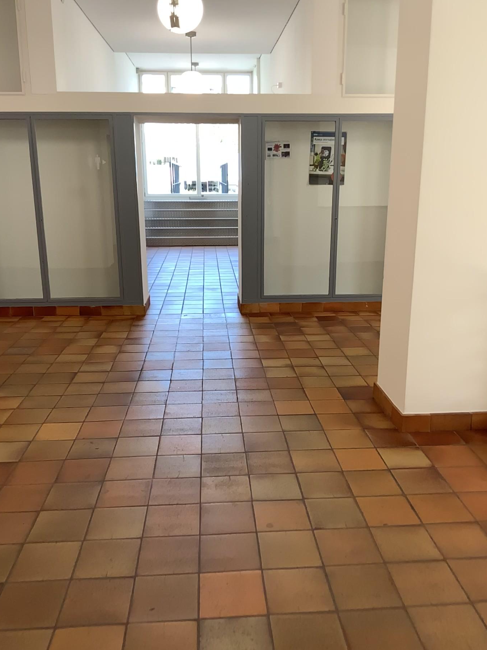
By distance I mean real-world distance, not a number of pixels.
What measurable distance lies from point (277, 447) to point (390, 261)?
1336 mm

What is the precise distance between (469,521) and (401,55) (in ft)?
8.40

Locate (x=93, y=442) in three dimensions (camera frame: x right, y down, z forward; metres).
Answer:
(-0.88, 0.69, 3.39)

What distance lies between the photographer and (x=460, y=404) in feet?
11.7

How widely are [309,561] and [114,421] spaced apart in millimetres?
1727

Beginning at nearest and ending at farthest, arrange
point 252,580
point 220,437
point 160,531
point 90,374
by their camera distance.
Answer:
point 252,580 < point 160,531 < point 220,437 < point 90,374

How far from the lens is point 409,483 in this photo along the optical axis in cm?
295

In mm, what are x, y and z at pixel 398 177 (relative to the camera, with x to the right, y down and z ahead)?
(902, -857, 3311)

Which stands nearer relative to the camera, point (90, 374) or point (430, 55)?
point (430, 55)

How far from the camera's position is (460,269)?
3.34 m

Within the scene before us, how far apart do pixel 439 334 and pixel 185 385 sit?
1.84m

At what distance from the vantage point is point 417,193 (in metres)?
3.21

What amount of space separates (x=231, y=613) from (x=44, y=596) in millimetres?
708

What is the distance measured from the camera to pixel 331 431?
11.6ft

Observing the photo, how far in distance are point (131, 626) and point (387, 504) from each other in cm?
132

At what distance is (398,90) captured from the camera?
3331 millimetres

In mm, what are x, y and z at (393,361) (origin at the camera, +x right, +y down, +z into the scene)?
(969, 236, 3708)

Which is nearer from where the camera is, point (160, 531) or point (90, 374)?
point (160, 531)

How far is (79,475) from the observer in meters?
3.03

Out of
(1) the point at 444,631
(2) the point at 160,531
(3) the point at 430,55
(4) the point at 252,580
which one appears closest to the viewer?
(1) the point at 444,631

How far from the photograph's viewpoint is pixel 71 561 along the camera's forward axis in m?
2.37

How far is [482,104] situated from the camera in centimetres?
310

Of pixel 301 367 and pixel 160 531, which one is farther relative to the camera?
pixel 301 367
